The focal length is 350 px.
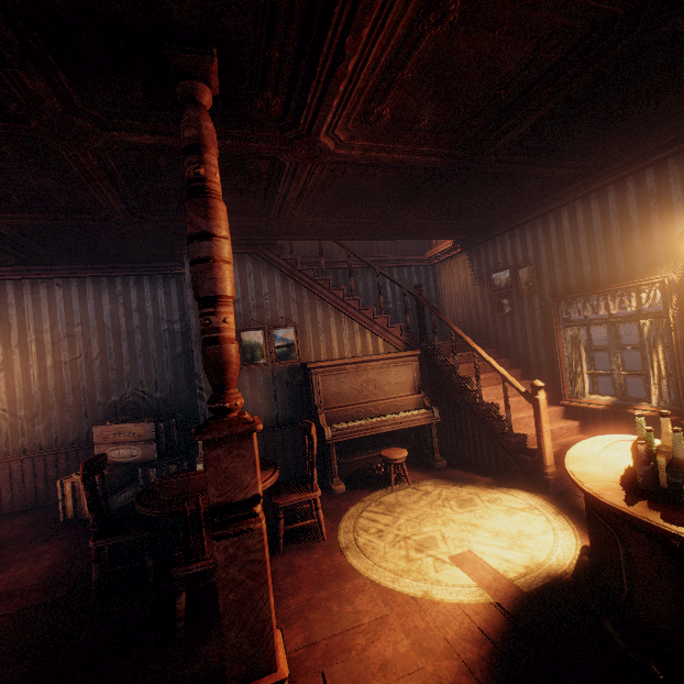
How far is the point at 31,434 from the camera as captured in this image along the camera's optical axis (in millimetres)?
5870

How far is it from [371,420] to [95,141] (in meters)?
4.50

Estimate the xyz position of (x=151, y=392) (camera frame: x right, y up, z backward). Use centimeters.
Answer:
(-347, -90, -644)

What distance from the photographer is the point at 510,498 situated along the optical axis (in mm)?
4219

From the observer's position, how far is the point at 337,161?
3599mm

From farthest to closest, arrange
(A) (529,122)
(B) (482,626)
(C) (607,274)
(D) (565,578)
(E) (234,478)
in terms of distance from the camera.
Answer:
(C) (607,274), (A) (529,122), (D) (565,578), (B) (482,626), (E) (234,478)

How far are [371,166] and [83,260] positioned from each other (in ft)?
16.7

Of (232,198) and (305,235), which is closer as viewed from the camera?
(232,198)

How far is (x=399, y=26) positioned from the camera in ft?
6.98

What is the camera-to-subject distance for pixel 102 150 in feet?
9.92

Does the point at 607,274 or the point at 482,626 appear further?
the point at 607,274

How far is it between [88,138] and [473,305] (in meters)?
6.51

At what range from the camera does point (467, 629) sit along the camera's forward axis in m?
2.46

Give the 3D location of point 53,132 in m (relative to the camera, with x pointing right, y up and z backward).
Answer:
(-2.25, 1.63, -2.74)

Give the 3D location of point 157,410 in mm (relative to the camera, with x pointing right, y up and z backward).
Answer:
(-3355, -1248, -6460)

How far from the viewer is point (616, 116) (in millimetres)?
3312

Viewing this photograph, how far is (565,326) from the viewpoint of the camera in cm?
529

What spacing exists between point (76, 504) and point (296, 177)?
5341 millimetres

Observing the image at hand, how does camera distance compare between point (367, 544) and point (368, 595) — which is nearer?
point (368, 595)

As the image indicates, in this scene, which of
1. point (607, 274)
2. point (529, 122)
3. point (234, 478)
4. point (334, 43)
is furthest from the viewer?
point (607, 274)

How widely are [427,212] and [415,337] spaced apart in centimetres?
226

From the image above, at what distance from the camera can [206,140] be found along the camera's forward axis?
2.14 m

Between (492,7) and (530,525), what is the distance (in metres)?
4.29
